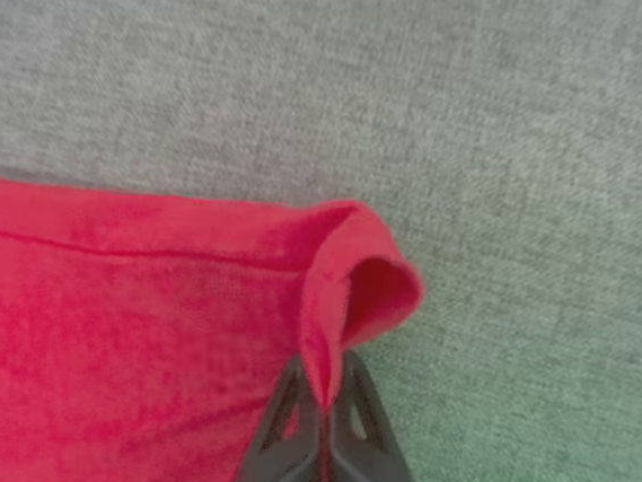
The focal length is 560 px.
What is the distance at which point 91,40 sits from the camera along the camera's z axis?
0.106 metres

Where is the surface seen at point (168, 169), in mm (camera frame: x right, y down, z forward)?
(-28, -13, 104)

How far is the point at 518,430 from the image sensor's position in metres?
0.098

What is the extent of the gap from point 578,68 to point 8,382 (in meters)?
0.116

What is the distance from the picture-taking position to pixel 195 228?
0.310 feet

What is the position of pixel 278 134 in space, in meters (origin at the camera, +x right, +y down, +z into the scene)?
(-0.008, -0.019, 0.103)

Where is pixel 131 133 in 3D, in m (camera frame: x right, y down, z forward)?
(-0.035, -0.020, 0.105)

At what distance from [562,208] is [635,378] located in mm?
33

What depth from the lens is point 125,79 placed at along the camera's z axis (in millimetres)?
105

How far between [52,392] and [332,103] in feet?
0.235

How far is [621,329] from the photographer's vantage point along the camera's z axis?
9.8 cm

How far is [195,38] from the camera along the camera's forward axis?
4.16 inches

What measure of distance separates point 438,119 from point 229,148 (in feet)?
0.126

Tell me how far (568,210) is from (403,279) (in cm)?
3.5

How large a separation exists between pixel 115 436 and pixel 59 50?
2.85 inches

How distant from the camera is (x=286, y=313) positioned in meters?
0.094

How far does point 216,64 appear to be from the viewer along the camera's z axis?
0.344 feet

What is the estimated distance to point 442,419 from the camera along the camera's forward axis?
0.099m
